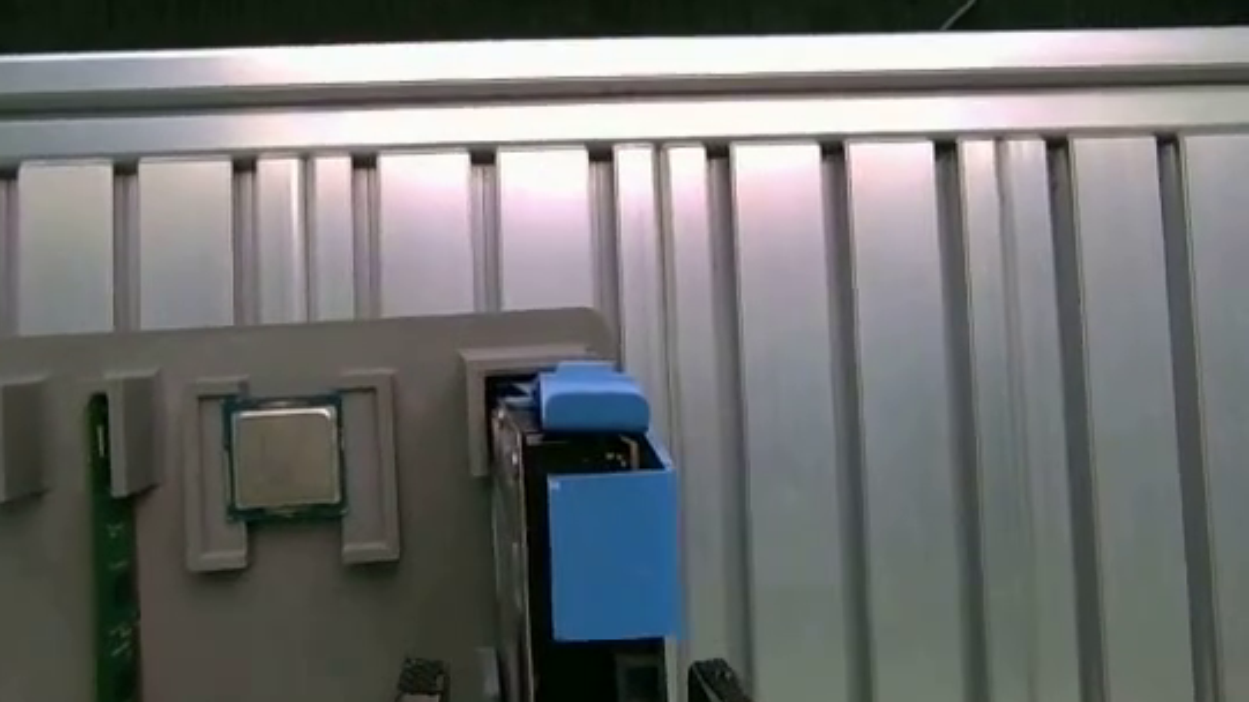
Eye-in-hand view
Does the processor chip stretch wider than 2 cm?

yep

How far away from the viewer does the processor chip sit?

roughly 27.8 cm

